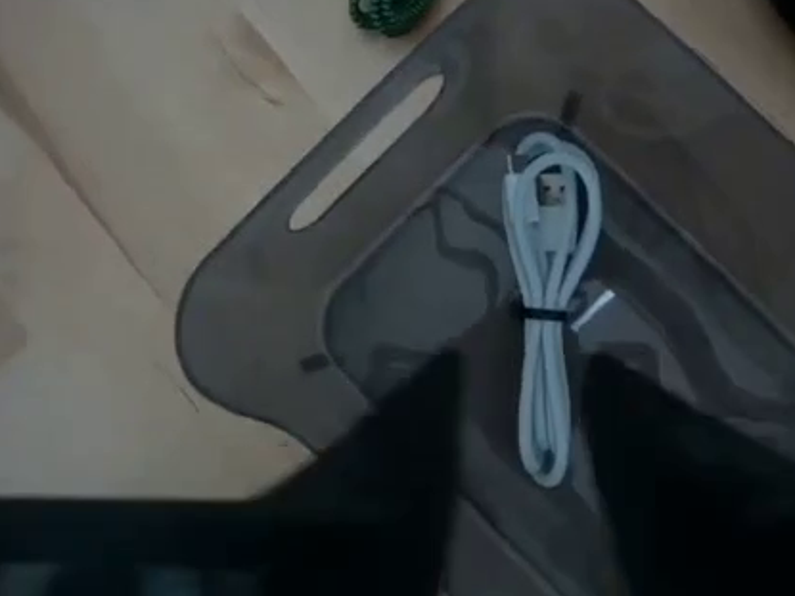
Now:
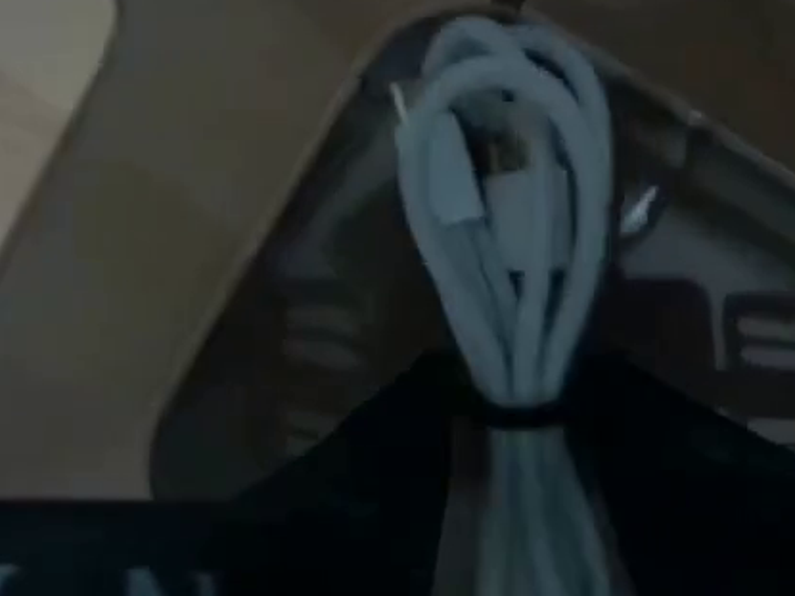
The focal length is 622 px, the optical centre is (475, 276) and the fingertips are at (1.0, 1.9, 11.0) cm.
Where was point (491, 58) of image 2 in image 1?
[553, 154]
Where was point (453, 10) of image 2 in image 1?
[540, 119]
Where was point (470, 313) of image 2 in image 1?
[531, 263]
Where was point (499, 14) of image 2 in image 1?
[560, 129]
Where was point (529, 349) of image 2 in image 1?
[554, 286]
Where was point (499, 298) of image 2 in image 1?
[541, 262]
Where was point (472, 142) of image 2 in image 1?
[538, 190]
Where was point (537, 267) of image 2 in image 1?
[562, 250]
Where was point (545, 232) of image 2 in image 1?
[567, 236]
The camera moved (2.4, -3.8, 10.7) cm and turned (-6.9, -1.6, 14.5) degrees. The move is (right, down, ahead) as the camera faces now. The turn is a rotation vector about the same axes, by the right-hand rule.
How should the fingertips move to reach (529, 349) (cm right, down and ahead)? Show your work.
Match in image 1: (554, 286)
Lens distortion: small
Without the rotation = (554, 286) rotated by (6.9, 1.6, -14.5) degrees = (563, 189)
Parallax in y = 189 - 349 = -160 px
Pixels from centre = 189 - 276 = -87 px
Depth = (focal length × move down - pixels from centre × move ahead) / parallax = (622 × (-3.8) - (-87) × 10.7) / (-160) = (-2363.6 - (-930.9)) / (-160) = -1432.7 / (-160) = 9.0 cm
Right of the camera = (x - centre x) × depth / focal length = (529 - 475) × 9.0 / 622 = 0.8 cm
Down from the camera = (y - centre y) × depth / focal length = (349 - 276) × 9.0 / 622 = 1.1 cm
From the fingertips = (right, down, depth) - fingertips = (0.8, 1.1, 9.0) - (1.0, 1.9, 11.0) = (-0.2, -0.8, -2.0) cm
Would the fingertips close on that exact spot? maybe
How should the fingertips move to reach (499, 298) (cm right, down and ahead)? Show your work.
Match in image 1: (541, 262)
Lens distortion: small
Without the rotation = (541, 262) rotated by (6.9, 1.6, -14.5) degrees = (544, 168)
Parallax in y = 168 - 298 = -130 px
Pixels from centre = 168 - 276 = -108 px
Depth = (focal length × move down - pixels from centre × move ahead) / parallax = (622 × (-3.8) - (-108) × 10.7) / (-130) = (-2363.6 - (-1155.6)) / (-130) = -1208 / (-130) = 9.3 cm
Right of the camera = (x - centre x) × depth / focal length = (499 - 475) × 9.3 / 622 = 0.4 cm
Down from the camera = (y - centre y) × depth / focal length = (298 - 276) × 9.3 / 622 = 0.3 cm
From the fingertips = (right, down, depth) - fingertips = (0.4, 0.3, 9.3) - (1.0, 1.9, 11.0) = (-0.6, -1.6, -1.7) cm
Would the fingertips close on that exact spot? no
